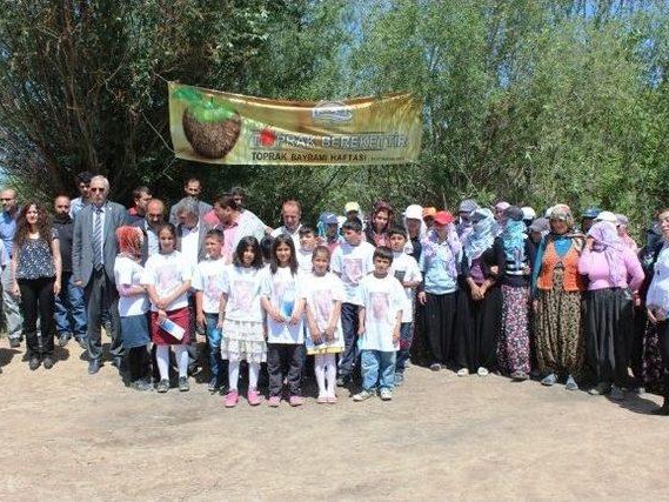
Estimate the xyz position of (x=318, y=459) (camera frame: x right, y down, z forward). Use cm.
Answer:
(-11, 145, 484)

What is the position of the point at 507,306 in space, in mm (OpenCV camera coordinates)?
(1691, 541, 6793)

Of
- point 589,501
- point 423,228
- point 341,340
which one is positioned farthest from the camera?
point 423,228

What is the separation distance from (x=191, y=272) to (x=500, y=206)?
314cm

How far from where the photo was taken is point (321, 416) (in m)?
5.78

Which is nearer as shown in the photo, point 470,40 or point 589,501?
point 589,501

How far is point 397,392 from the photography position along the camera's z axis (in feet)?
21.4

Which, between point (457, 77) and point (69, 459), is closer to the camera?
point (69, 459)

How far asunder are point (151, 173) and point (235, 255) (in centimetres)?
399

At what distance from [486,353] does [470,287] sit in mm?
692

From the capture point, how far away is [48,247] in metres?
7.17

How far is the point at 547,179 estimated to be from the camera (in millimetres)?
10368

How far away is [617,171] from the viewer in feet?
37.0

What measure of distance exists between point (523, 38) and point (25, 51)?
6.84 m

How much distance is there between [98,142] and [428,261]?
4.93m

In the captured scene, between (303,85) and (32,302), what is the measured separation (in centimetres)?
517

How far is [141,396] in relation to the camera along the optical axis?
640 centimetres

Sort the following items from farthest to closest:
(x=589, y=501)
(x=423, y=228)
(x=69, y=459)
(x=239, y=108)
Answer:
(x=239, y=108) > (x=423, y=228) > (x=69, y=459) > (x=589, y=501)

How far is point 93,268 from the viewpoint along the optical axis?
7.07 metres

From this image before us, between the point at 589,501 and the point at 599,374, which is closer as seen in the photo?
the point at 589,501

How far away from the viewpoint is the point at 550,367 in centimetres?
669

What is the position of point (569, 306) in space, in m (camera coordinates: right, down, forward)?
(2.19, 0.52, 6.48)

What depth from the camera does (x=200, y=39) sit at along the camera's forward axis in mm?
8933
